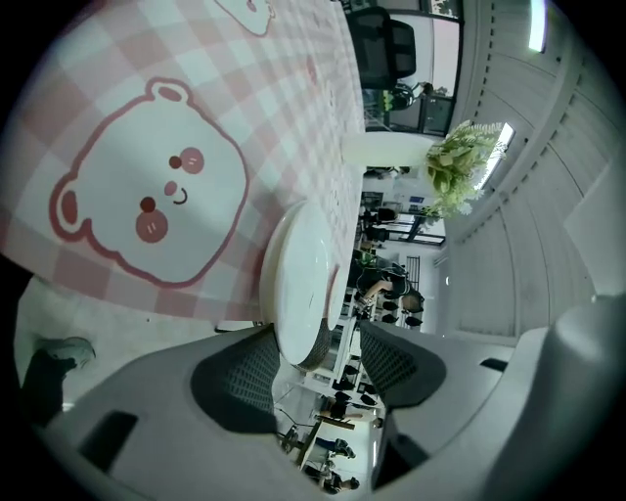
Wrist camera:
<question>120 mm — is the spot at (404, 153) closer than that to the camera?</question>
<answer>Nope</answer>
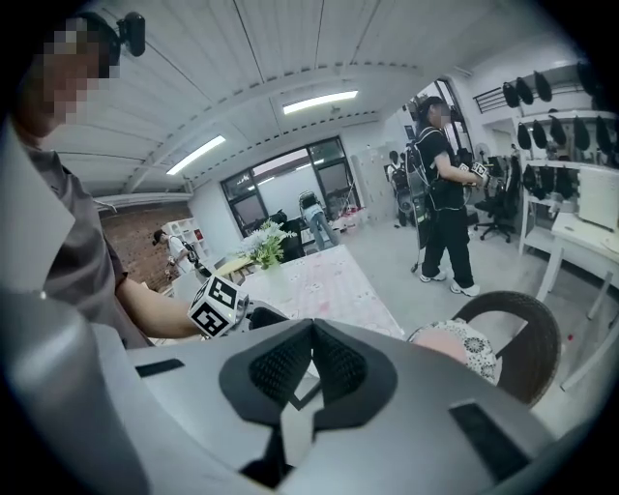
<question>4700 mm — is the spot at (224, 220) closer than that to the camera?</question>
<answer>Yep</answer>
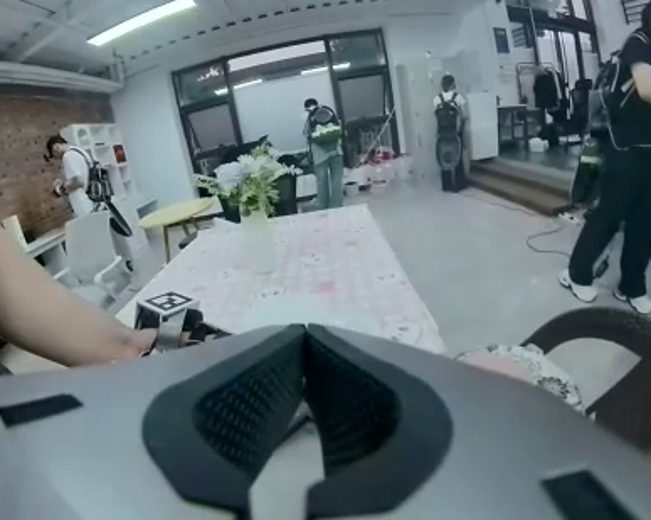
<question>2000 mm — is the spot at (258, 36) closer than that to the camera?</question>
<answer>Nope</answer>
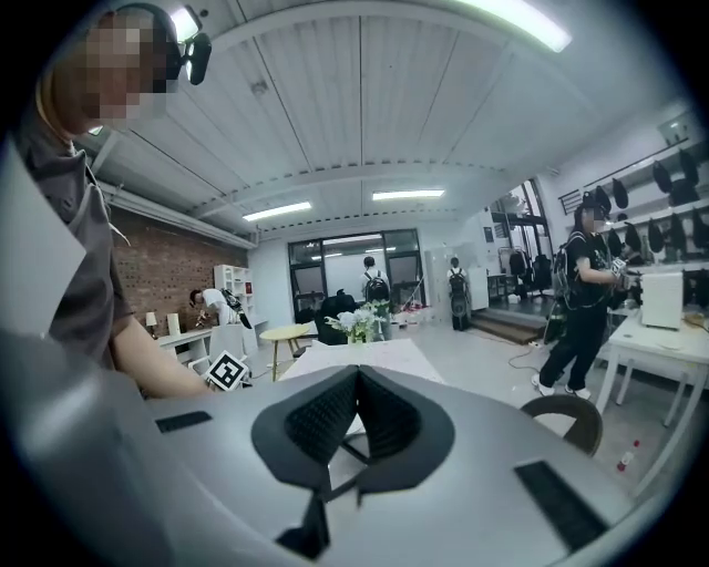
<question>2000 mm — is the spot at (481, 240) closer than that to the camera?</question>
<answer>Nope</answer>
